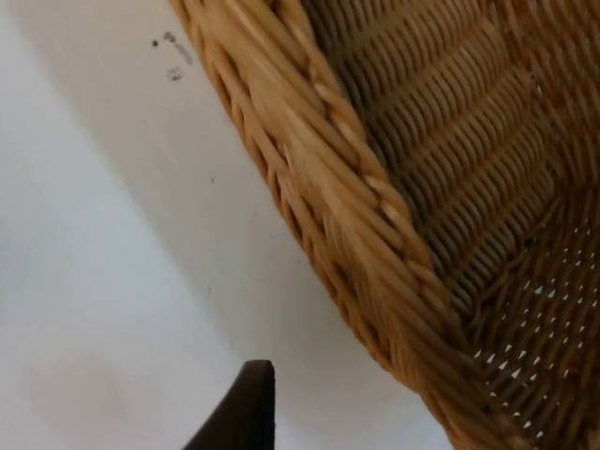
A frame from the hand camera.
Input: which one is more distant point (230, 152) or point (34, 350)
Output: point (230, 152)
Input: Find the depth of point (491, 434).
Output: 15.6cm
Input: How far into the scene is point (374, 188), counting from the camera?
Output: 13.9cm
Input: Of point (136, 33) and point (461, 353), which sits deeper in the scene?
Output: point (136, 33)
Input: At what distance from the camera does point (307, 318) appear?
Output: 20.4cm
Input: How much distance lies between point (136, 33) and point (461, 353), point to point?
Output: 13.4cm
